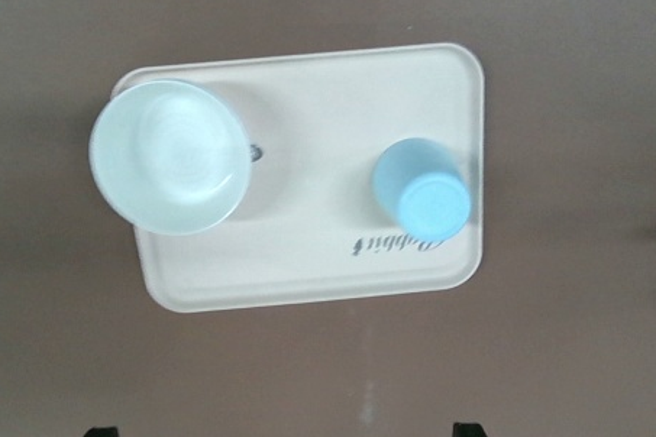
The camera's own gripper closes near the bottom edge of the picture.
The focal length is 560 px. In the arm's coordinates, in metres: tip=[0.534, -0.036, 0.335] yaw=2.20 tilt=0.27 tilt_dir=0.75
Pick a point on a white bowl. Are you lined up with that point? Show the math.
White bowl: at (168, 157)
Going straight down, the gripper lands at: (298, 158)
Error right in the image ≈ -0.106 m
Error up in the image ≈ 0.008 m
Image right, in the arm's axes = (cos(yaw), sin(yaw)) = (cos(2.20), sin(2.20)) = (-0.589, 0.808)
Image up, in the arm's axes = (-sin(yaw), cos(yaw)) = (-0.808, -0.589)
Move = error right · image right + error up · image up = -0.106 · (-0.589, 0.808) + 0.008 · (-0.808, -0.589) = (0.056, -0.090) m
Goal = tip + move = (0.534, -0.036) + (0.056, -0.090) = (0.590, -0.126) m
Distance to move = √(0.056² + (-0.090)²) = 0.106 m
Lined up (within 0.02 m)? 0.106 ≥ 0.02, so no
